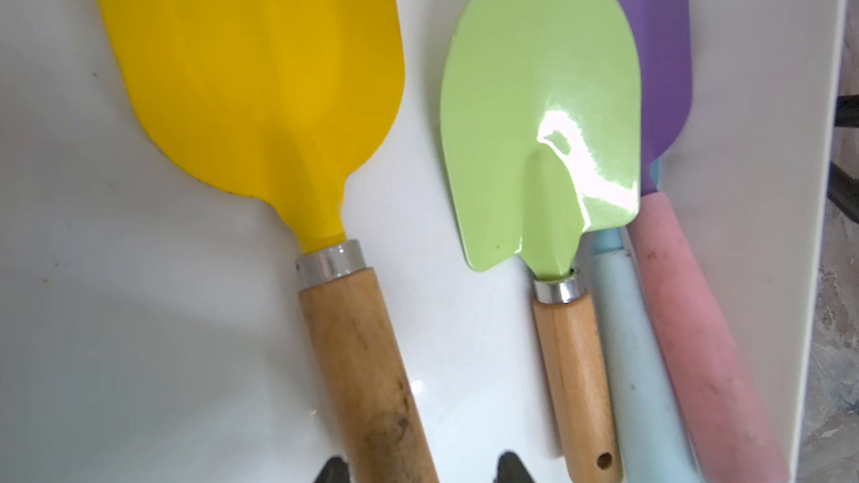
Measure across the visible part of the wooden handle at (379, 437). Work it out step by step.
Actual size ≈ 2.0 cm
Edges: (345, 448), (421, 425)
Size in pixels = sqrt((421 - 345)^2 + (448 - 425)^2) = 79 px
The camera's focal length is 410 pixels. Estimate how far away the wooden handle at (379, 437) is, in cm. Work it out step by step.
Distance from the camera = focal length * actual size / size in pixels = 410 * 2.0 / 79 = 10.4 cm
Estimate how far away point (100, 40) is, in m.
0.093
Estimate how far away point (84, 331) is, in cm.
9.5
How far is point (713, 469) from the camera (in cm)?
14.1
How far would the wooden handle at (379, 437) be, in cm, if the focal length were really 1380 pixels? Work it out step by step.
Distance from the camera = focal length * actual size / size in pixels = 1380 * 2.0 / 79 = 34.9 cm
